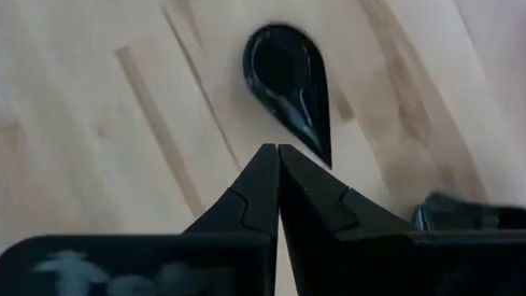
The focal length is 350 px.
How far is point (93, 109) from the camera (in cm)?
24.8
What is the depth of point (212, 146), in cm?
24.4
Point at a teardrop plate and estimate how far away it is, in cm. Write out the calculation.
Position in the image: (287, 82)
Endpoints: (275, 117), (324, 67)
Apparent size = √((324 - 275)² + (117 - 67)²) = 70 px
True size ≈ 4.6 cm
Distance = focal length × true size / apparent size = 350 × 4.6 / 70 = 23.0 cm
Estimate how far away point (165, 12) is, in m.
0.24
